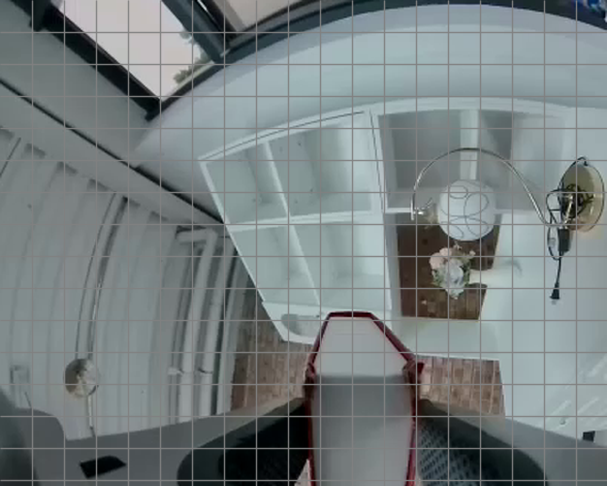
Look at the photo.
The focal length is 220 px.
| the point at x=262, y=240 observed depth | 120 centimetres |
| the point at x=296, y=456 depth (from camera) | 8 centimetres |
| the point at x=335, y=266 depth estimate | 120 centimetres |
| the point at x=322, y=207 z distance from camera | 89 centimetres |
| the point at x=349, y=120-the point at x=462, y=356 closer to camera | the point at x=349, y=120 |
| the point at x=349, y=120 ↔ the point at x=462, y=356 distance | 110 centimetres |
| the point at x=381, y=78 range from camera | 69 centimetres |
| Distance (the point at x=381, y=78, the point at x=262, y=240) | 88 centimetres |
